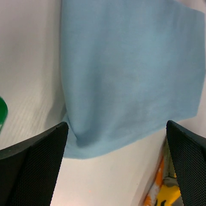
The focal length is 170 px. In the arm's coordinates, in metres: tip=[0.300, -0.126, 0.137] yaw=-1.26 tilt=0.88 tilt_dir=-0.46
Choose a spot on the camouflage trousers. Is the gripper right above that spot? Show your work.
Camouflage trousers: at (162, 195)
Going straight down, the gripper lands at: (63, 99)
Gap right in the image ~ 0.240 m
Gap up in the image ~ -0.312 m
Image right, in the arm's axes = (cos(yaw), sin(yaw)) = (cos(-1.26), sin(-1.26)) = (0.306, -0.952)
Image up, in the arm's axes = (-sin(yaw), cos(yaw)) = (0.952, 0.306)
Move = gap right * image right + gap up * image up = 0.240 * (0.306, -0.952) + (-0.312) * (0.952, 0.306) = (-0.224, -0.324) m
Goal = tip + move = (0.300, -0.126) + (-0.224, -0.324) = (0.076, -0.450) m
Distance to move = sqrt((-0.224)**2 + (-0.324)**2) = 0.394 m
Lined up (within 0.02 m)? 0.394 >= 0.02, so no
